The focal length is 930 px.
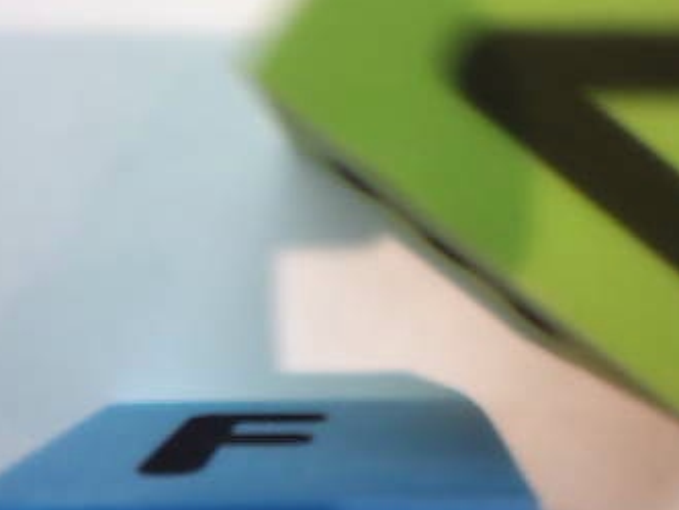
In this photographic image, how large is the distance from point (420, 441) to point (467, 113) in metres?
0.037

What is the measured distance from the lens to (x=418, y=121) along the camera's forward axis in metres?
0.075

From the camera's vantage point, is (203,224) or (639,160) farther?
(203,224)

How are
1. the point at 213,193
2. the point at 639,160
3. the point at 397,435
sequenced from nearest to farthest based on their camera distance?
the point at 639,160
the point at 397,435
the point at 213,193

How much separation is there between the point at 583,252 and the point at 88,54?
3.05 inches

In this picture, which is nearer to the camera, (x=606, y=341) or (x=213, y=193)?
(x=606, y=341)

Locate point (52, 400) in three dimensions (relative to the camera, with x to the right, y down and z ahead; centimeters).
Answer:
(-3.9, 2.0, 12.6)

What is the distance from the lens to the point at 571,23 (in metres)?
0.074

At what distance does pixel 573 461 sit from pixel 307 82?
0.245 feet

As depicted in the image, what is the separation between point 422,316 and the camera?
12.6cm

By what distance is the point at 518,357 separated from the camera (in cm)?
12.6

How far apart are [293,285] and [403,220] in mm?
18

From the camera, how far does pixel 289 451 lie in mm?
90

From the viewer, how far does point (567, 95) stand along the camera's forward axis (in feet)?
0.244

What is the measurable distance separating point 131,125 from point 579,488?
7.8 centimetres

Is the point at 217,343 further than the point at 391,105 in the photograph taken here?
Yes

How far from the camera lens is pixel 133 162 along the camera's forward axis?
4.95 inches

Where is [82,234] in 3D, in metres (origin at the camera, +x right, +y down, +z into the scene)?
(-0.034, -0.003, 0.126)

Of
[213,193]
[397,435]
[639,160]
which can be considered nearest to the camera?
[639,160]

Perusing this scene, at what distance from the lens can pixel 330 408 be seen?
120 millimetres

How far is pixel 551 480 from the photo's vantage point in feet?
0.414

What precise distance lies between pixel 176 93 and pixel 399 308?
0.135 ft

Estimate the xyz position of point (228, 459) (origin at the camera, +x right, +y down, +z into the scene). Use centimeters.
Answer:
(-1.0, 1.9, 8.6)
